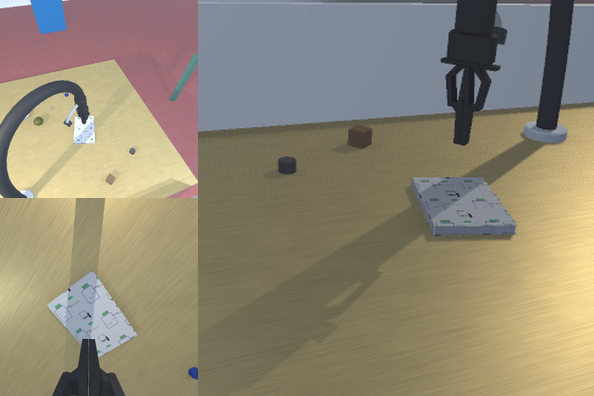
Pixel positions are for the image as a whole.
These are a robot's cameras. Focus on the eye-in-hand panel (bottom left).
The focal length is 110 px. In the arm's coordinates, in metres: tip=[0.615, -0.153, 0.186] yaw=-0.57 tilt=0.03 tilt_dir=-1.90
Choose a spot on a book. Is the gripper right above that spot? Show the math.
Book: pixel (92, 315)
Spot straight below the gripper: (88, 318)
Offset right in the picture ≈ 0.010 m
Offset up in the picture ≈ 0.009 m
Picture right, in the arm's axes = (cos(yaw), sin(yaw)) = (cos(-0.57), sin(-0.57)) = (0.842, -0.540)
Picture up, in the arm's axes = (-sin(yaw), cos(yaw)) = (0.540, 0.842)
Move = offset right × picture right + offset up × picture up = 0.010 × (0.842, -0.540) + 0.009 × (0.540, 0.842) = (0.013, 0.002) m
Goal = tip + move = (0.615, -0.153) + (0.013, 0.002) = (0.628, -0.151) m
Distance to move = √(0.013² + 0.002²) = 0.013 m
Lined up (within 0.02 m)? 0.013 < 0.02, so yes
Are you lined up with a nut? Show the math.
Nut: pixel (193, 372)
Spot straight below the gripper: (88, 318)
Offset right in the picture ≈ 0.280 m
Offset up in the picture ≈ -0.153 m
Picture right, in the arm's axes = (cos(yaw), sin(yaw)) = (cos(-0.57), sin(-0.57)) = (0.842, -0.540)
Picture up, in the arm's axes = (-sin(yaw), cos(yaw)) = (0.540, 0.842)
Move = offset right × picture right + offset up × picture up = 0.280 × (0.842, -0.540) + (-0.153) × (0.540, 0.842) = (0.153, -0.280) m
Goal = tip + move = (0.615, -0.153) + (0.153, -0.280) = (0.768, -0.433) m
Distance to move = √(0.153² + (-0.280)²) = 0.319 m
Lined up (within 0.02 m)? 0.319 ≥ 0.02, so no
